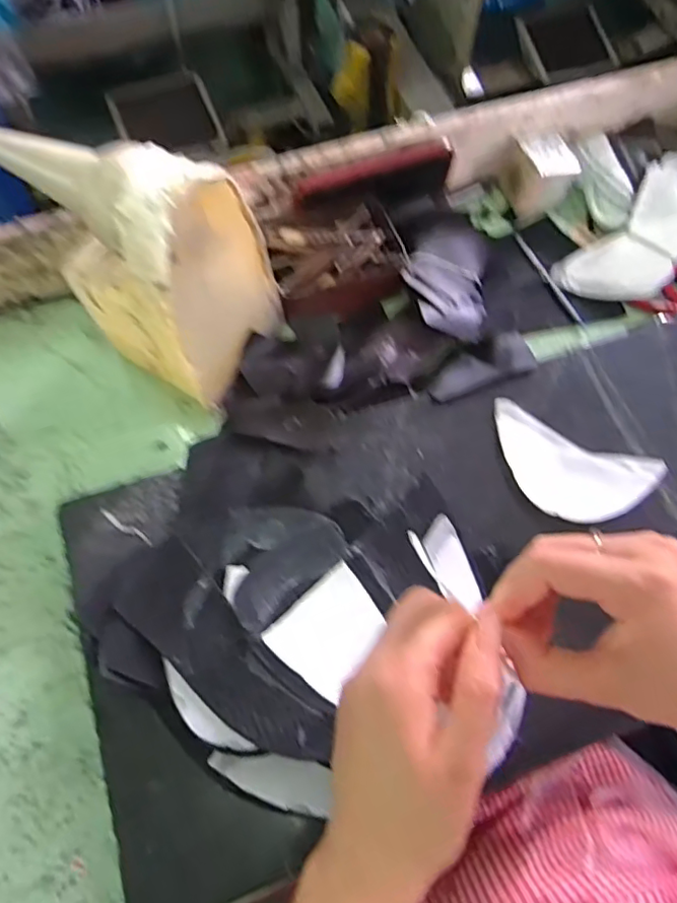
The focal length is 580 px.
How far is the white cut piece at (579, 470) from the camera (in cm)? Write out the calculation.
Edge pixels: (494, 405), (666, 475)
Actual size ≈ 15.5 cm
Apparent size = √((666 − 494)² + (475 − 405)²) = 186 px
Depth = focal length × actual size / apparent size = 580 × 15.5 / 186 = 48.3 cm
